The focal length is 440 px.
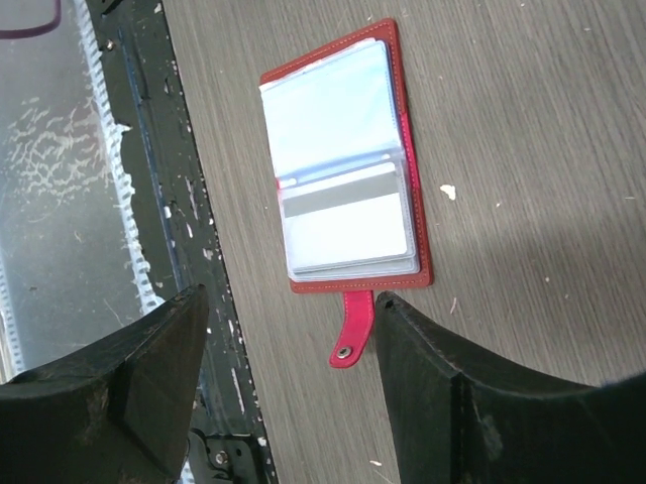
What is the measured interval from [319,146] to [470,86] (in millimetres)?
96

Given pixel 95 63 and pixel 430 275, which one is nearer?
pixel 430 275

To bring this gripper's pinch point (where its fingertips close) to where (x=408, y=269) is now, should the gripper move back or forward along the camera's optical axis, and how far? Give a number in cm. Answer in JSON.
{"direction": "forward", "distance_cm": 10.8}

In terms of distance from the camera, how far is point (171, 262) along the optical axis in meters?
0.390

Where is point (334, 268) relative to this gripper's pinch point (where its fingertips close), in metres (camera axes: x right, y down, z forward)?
(0.019, -0.002, 0.136)

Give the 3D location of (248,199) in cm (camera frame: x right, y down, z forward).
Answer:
(-5.8, -3.3, 33.5)

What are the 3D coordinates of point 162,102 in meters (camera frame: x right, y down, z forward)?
(-0.144, -0.125, 0.383)

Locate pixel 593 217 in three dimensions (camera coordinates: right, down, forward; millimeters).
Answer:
(127, -12, 213)

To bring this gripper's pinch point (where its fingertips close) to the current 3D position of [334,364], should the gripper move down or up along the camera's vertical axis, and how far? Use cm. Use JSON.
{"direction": "down", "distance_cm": 5.4}

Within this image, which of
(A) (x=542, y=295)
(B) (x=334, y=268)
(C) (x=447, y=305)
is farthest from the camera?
(B) (x=334, y=268)

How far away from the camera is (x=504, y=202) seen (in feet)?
0.767

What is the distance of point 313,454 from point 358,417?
2.17 inches

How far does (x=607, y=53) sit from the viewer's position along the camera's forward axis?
0.671ft

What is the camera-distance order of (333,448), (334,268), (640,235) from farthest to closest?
(333,448) > (334,268) > (640,235)

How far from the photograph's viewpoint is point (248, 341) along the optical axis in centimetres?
34.8

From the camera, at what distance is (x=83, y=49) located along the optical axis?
441 mm

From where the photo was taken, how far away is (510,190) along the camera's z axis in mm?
232

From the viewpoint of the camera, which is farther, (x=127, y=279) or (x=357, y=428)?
(x=127, y=279)

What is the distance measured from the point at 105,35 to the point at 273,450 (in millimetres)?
416

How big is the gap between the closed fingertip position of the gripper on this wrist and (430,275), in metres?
0.131

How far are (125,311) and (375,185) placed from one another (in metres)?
0.312

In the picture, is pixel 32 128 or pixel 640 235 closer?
pixel 640 235

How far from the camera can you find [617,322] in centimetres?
21.1

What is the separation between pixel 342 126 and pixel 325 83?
1.22 inches

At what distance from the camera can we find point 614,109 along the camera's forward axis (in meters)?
0.205

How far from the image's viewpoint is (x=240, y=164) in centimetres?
33.6
